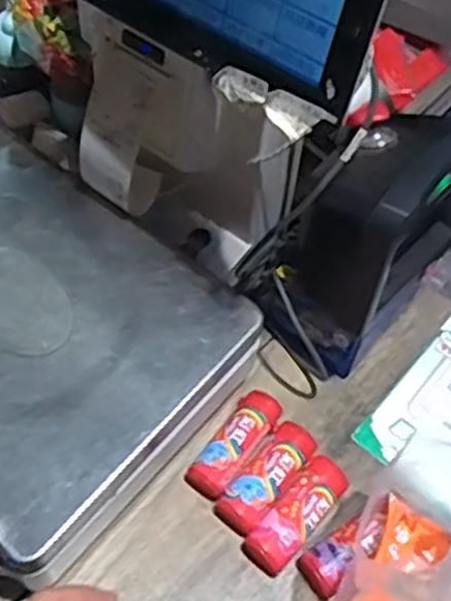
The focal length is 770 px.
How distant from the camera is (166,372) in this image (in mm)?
595

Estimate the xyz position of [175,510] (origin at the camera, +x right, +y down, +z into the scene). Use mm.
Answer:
(-41, 165, 638)

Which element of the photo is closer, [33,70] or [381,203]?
[381,203]

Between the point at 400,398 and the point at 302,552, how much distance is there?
165mm

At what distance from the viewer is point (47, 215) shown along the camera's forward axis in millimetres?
685

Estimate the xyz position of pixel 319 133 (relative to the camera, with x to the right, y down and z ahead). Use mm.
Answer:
(84, -150, 678)

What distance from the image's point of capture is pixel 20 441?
56.4 centimetres

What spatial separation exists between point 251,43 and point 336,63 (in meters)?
0.06

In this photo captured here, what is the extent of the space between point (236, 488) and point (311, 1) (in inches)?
14.80

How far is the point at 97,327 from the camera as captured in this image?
0.62 meters

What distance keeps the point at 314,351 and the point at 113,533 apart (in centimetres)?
22.6

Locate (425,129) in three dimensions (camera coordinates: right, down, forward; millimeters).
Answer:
(154, -133, 588)

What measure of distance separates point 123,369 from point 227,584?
17.9cm

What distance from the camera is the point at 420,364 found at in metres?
0.73

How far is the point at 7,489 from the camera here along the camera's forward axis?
0.54 metres

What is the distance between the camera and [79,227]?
68.0 centimetres

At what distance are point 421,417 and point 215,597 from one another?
23.2 cm

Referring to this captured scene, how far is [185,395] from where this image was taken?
58.7cm

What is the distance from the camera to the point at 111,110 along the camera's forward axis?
60.6 centimetres
